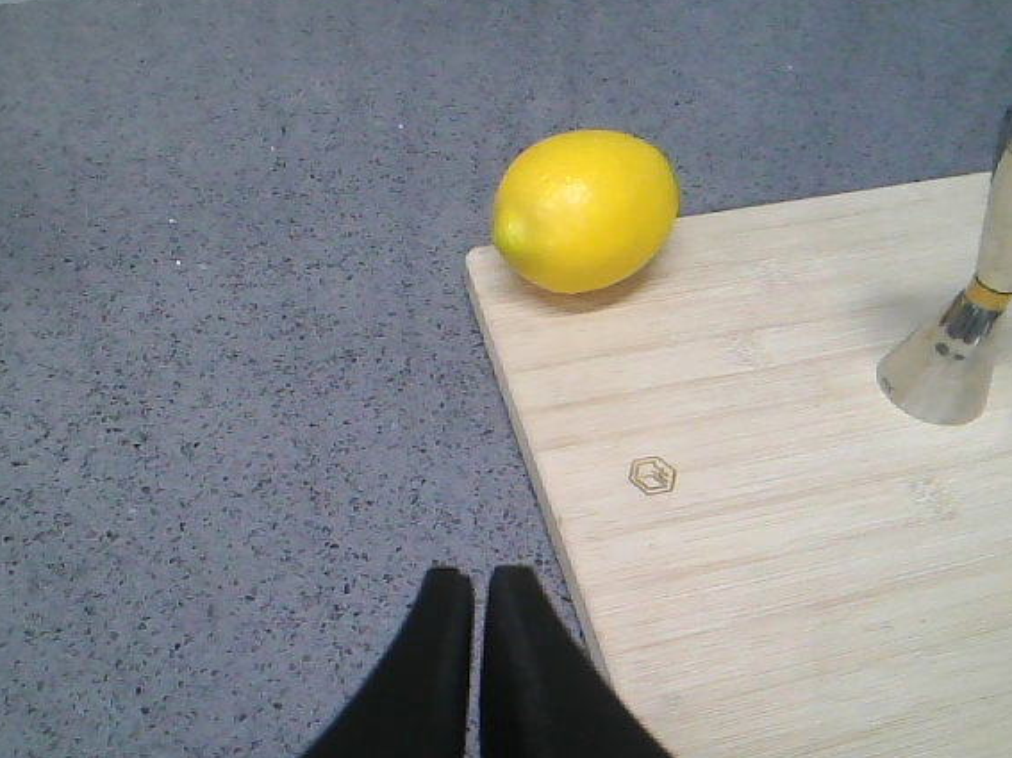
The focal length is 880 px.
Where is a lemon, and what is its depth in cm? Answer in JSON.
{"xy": [584, 211], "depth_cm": 33.6}
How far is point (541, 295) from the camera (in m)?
0.383
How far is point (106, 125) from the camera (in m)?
0.494
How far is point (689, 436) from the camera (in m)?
0.334
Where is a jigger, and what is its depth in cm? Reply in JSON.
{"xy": [937, 373], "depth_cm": 33.3}
